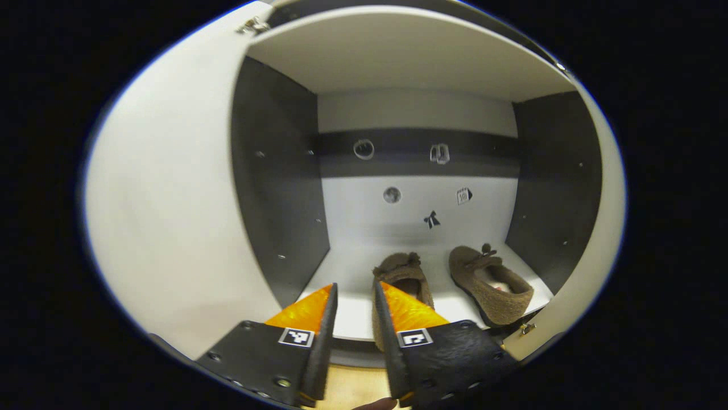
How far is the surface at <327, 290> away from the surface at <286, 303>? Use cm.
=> About 16.6 centimetres.
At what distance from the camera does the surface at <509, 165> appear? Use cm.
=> About 34.5 centimetres.
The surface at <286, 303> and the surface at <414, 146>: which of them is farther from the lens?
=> The surface at <414, 146>.
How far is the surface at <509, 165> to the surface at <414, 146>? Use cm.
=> About 27.0 centimetres.
